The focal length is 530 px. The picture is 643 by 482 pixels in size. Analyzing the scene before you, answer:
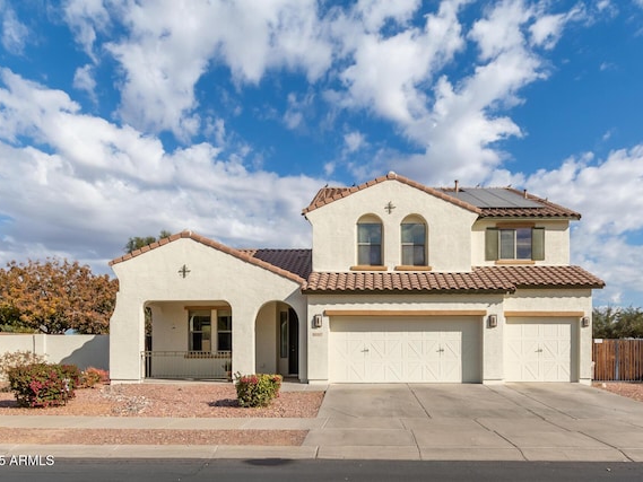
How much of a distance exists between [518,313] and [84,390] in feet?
46.8

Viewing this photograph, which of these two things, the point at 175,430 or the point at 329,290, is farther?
the point at 329,290

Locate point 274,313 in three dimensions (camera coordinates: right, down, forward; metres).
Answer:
(-1.78, 2.72, 20.12)

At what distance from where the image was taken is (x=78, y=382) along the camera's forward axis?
16191 mm

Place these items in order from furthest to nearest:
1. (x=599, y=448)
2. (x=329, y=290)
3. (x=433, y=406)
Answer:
(x=329, y=290) > (x=433, y=406) > (x=599, y=448)

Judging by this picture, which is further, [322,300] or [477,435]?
[322,300]

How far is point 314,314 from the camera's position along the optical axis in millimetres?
17699

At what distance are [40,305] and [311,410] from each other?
18283mm

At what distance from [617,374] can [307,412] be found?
41.9ft

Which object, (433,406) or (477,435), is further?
(433,406)

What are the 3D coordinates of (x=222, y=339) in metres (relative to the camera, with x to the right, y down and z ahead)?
(-3.82, 3.79, 20.70)

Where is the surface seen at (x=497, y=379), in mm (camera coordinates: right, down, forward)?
(5786, 4563, 17382)

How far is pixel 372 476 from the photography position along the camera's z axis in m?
7.94

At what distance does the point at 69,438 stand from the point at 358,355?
971 cm

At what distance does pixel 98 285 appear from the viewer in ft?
94.0

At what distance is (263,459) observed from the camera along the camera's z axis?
8.86 meters

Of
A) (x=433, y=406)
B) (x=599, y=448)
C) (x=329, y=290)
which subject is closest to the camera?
(x=599, y=448)

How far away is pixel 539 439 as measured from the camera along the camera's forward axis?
10041 mm

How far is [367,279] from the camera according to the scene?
18.2m

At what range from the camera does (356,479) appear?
7.83m

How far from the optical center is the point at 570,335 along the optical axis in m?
18.2

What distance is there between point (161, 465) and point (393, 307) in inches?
407

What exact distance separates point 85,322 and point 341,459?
22.0 meters
